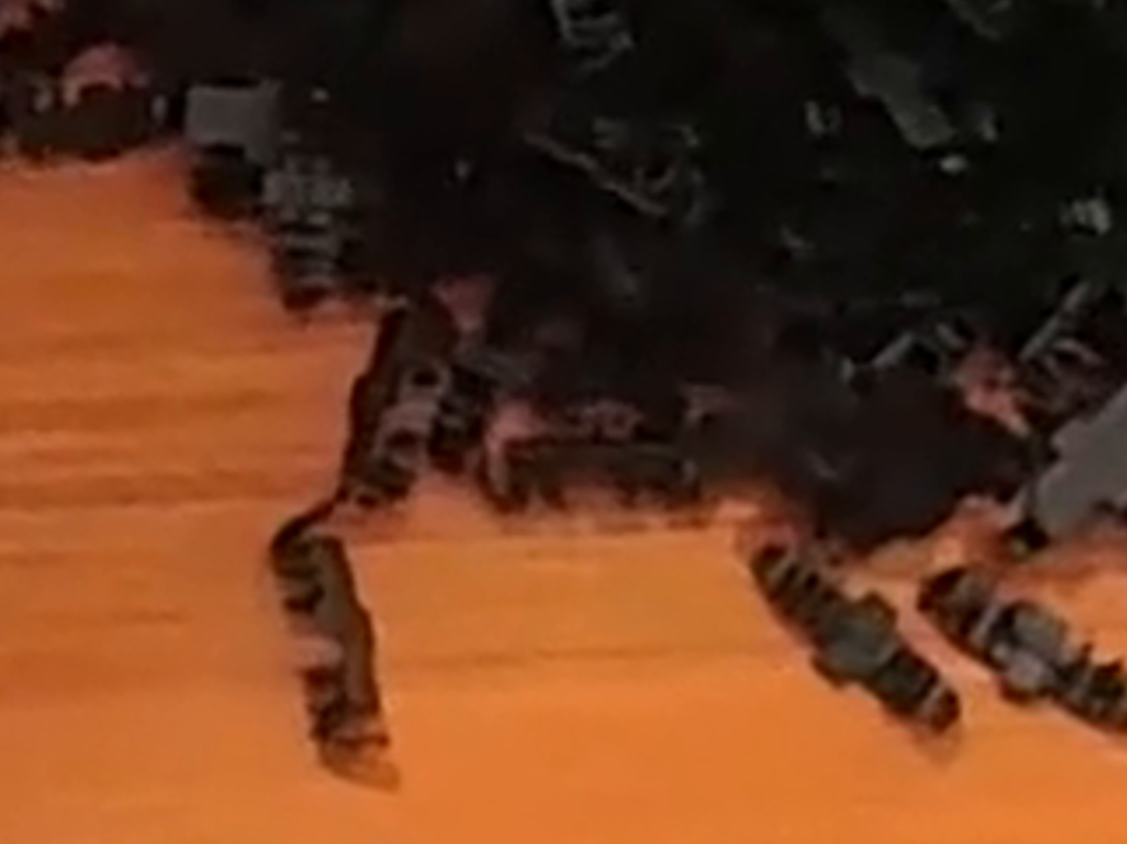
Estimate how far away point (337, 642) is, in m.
0.40
